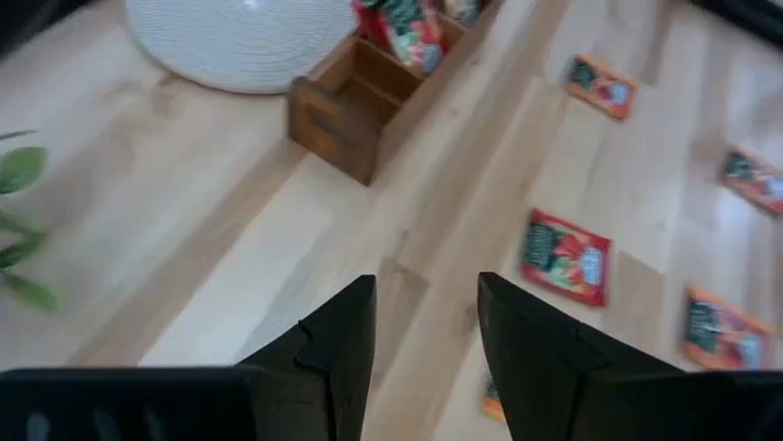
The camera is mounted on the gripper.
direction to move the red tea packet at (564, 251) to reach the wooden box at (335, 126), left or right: left
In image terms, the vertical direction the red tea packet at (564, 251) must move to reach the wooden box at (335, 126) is up.
